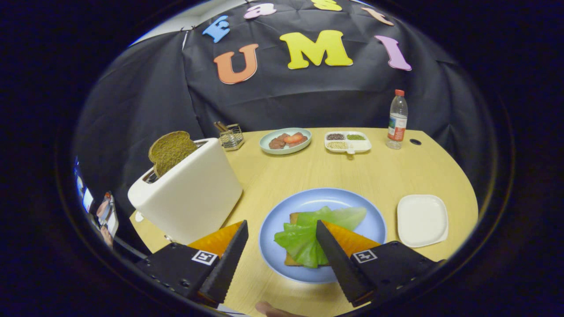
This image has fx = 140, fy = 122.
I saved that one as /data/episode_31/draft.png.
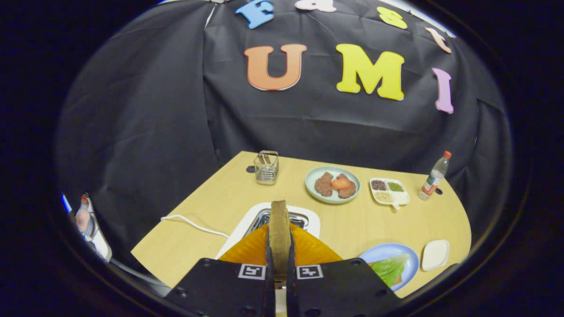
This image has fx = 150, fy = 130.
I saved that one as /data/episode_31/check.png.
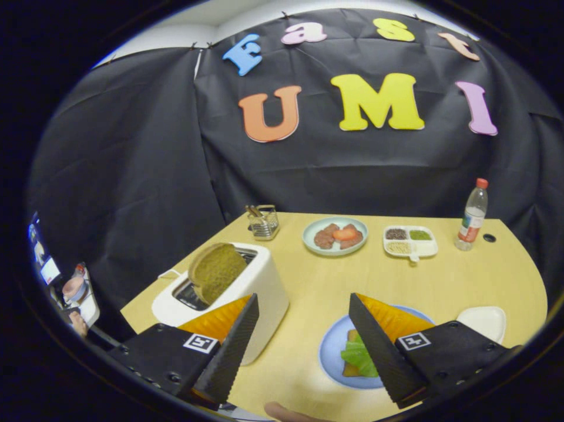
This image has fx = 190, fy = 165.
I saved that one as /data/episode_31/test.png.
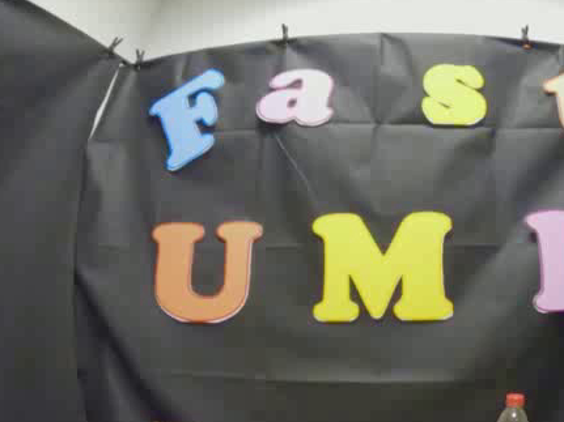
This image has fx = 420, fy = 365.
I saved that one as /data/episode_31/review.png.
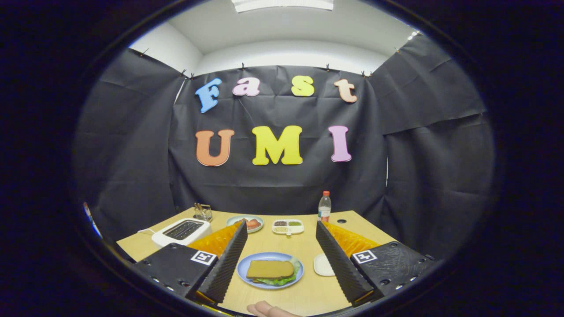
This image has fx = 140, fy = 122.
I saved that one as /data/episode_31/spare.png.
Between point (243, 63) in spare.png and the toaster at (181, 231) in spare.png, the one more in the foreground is the toaster at (181, 231) in spare.png.
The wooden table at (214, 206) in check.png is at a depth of 44.7 cm.
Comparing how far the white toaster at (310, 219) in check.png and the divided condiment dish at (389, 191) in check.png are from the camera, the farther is the divided condiment dish.
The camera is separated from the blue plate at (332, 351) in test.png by 21.3 cm.
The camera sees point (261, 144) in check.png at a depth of 88.1 cm.
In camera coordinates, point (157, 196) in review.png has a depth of 128.4 cm.
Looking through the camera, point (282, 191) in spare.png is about 99.3 cm away.
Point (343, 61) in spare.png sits 105.3 cm from the camera.
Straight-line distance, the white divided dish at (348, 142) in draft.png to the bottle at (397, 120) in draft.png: 21.0 cm.
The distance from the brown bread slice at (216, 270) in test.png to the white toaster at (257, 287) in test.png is 6.4 cm.
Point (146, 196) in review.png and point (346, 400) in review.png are 90.5 cm apart.
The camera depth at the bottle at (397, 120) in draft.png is 33.3 cm.
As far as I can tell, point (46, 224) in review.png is 115.2 cm from the camera.
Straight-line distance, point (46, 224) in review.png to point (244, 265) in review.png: 66.0 cm.
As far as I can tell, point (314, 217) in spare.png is 82.8 cm from the camera.
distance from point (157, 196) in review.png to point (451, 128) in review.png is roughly 90.2 cm
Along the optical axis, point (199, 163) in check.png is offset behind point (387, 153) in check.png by 16.4 cm.
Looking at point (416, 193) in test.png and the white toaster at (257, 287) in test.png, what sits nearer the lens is the white toaster at (257, 287) in test.png.
